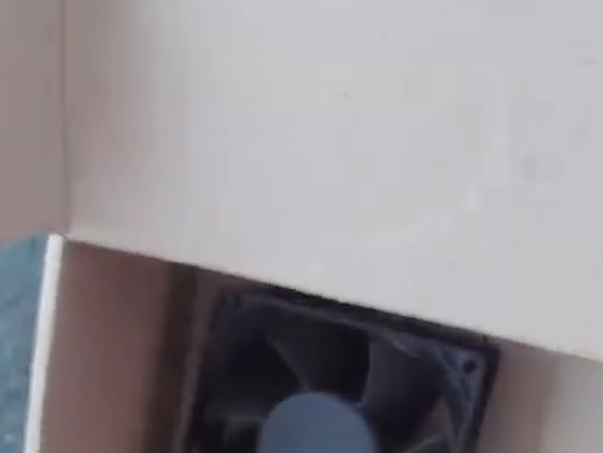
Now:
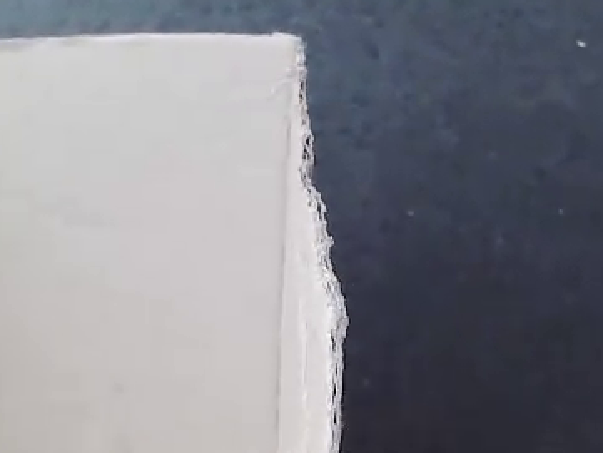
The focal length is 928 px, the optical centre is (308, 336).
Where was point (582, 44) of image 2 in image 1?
out of view
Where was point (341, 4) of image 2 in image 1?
out of view
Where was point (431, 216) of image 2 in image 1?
out of view
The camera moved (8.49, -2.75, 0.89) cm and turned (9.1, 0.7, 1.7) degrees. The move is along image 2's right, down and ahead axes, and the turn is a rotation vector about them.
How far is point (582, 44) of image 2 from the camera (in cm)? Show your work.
Same point in image 1: out of view, so can't triangulate
Depth ≈ 26.7 cm
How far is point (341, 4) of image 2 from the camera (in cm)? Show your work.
Same point in image 1: out of view, so can't triangulate
Depth ≈ 29.5 cm
